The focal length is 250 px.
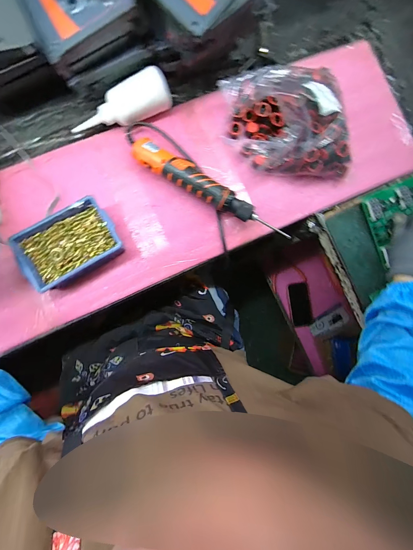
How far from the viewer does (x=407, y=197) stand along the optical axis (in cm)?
46.1

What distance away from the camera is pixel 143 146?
16.17 inches

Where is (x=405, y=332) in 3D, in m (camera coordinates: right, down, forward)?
(0.306, 0.088, 0.385)

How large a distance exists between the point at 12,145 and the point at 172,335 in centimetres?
46.4

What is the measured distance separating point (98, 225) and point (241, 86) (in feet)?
1.10

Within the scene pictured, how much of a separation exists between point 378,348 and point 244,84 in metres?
0.49

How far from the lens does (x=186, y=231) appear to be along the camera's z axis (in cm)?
44.4

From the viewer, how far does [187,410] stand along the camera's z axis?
0.811ft

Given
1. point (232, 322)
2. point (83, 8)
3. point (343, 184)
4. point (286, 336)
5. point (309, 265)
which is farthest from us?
point (286, 336)

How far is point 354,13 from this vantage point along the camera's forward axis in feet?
1.67

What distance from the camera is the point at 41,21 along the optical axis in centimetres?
34.1

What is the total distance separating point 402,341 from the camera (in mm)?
385

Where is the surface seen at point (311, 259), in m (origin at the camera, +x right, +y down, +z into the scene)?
(0.364, -0.055, 0.865)

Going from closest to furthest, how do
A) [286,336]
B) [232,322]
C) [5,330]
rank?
[5,330]
[232,322]
[286,336]

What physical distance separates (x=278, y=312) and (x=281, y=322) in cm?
5.6

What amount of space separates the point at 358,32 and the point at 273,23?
0.18 meters

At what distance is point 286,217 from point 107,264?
340 mm

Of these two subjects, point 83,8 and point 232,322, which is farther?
point 232,322

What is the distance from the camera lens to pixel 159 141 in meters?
0.44

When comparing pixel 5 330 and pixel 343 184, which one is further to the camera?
pixel 343 184

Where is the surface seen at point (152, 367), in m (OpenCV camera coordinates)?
(-0.070, 0.120, 0.326)

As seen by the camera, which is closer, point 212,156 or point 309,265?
point 212,156

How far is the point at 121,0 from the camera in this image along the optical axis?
1.103ft
